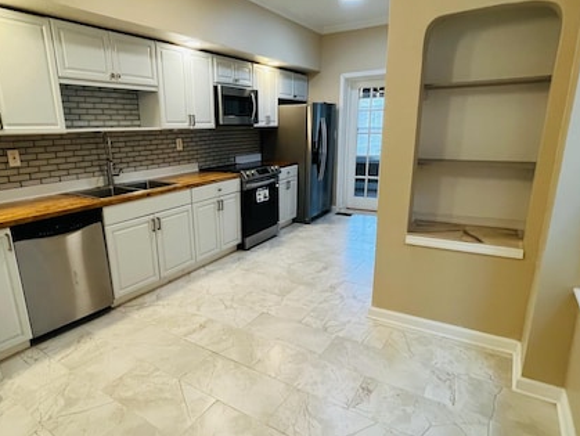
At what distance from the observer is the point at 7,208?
234cm

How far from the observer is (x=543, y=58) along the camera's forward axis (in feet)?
7.69

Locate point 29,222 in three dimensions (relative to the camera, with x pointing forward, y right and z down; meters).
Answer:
(2.16, -1.67, 0.03)

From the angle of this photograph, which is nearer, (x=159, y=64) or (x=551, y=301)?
(x=551, y=301)

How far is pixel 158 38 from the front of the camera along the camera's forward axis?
10.3ft

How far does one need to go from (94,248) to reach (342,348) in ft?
6.27

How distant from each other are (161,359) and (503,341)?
7.13ft

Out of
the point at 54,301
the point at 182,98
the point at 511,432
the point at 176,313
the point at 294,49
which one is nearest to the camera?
the point at 511,432

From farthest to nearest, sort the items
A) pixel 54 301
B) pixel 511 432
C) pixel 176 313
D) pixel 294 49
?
1. pixel 294 49
2. pixel 176 313
3. pixel 54 301
4. pixel 511 432

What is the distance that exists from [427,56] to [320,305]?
1.93m

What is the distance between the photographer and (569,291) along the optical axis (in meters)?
1.86

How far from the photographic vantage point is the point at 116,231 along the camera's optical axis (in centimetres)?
272

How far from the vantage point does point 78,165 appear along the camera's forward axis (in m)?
2.99

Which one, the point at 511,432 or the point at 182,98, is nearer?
the point at 511,432

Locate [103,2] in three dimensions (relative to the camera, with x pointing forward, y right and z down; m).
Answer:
(2.46, -1.32, -1.51)

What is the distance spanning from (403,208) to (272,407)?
1.49m

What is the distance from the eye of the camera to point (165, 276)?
3.22 m

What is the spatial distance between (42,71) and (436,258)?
2961mm

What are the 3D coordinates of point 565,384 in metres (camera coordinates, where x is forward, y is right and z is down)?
(1.95, 1.38, 0.85)

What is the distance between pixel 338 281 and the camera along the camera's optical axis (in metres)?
3.41

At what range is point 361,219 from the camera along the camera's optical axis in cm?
562

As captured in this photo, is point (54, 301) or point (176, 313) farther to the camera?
point (176, 313)

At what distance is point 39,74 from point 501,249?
10.5ft
